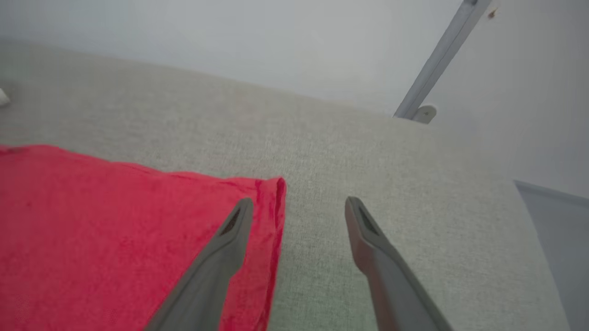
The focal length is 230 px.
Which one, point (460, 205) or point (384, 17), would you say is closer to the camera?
point (460, 205)

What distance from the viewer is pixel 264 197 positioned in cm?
18.9

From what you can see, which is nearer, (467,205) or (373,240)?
(373,240)

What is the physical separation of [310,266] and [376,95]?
14.88 inches

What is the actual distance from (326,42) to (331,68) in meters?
0.048

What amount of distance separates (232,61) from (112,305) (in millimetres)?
404

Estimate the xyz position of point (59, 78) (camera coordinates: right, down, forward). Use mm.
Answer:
(-286, -106, 261)

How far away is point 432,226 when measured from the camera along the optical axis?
206 millimetres

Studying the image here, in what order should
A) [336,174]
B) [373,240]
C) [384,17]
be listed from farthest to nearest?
[384,17], [336,174], [373,240]

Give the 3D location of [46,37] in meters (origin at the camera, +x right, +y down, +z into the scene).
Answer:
(-0.489, -0.253, 0.413)

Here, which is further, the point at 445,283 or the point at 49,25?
the point at 49,25

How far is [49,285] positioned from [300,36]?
41.2 cm

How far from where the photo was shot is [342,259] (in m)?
0.176

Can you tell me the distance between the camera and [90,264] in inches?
5.85

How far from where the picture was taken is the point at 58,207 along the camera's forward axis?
0.538 ft

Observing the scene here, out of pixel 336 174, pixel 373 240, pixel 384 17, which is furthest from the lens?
pixel 384 17

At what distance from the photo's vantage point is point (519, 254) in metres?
0.201

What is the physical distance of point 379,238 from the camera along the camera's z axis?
80 millimetres

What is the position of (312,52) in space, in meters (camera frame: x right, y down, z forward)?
(0.032, -0.196, 0.393)

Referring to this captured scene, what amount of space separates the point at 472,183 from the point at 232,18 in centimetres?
41.2

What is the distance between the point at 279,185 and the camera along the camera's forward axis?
20.0 cm

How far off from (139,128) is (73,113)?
0.076 m

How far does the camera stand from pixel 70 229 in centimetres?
15.8
